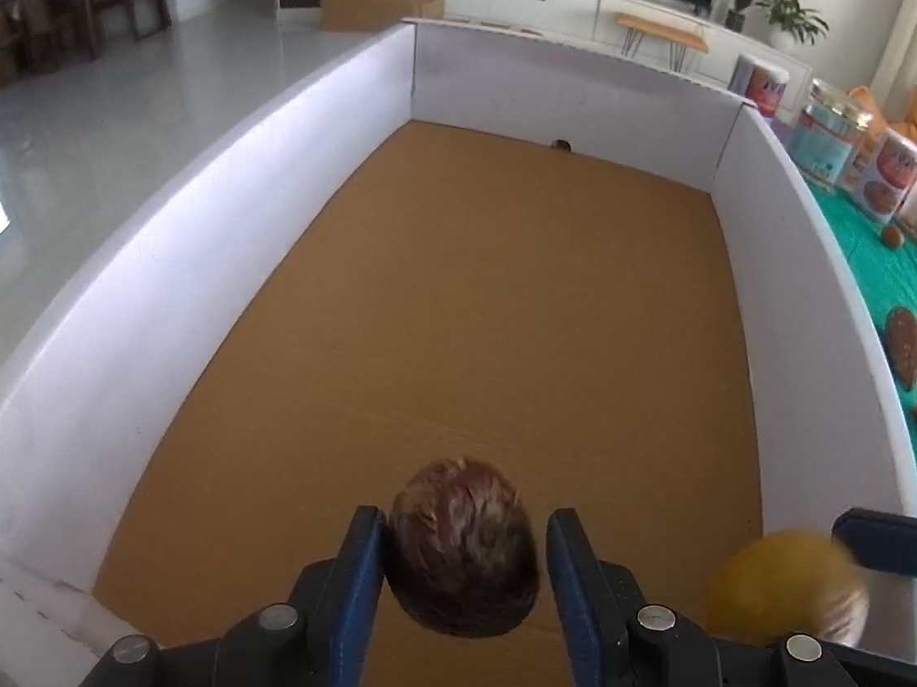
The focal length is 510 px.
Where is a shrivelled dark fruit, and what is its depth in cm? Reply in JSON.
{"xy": [458, 557], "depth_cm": 9.8}
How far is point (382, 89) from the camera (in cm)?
33.3
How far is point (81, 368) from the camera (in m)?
0.146
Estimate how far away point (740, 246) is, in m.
0.315
